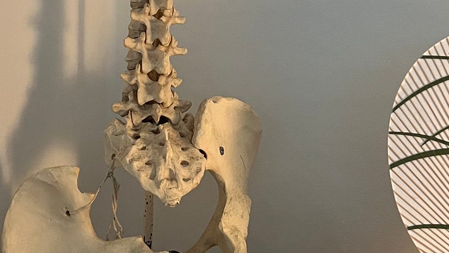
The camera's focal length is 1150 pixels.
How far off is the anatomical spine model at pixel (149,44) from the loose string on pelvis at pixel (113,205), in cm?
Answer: 18 cm.
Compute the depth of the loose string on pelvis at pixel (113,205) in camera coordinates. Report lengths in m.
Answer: 1.16 m.
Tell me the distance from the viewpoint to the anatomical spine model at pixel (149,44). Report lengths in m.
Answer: 1.10 m.
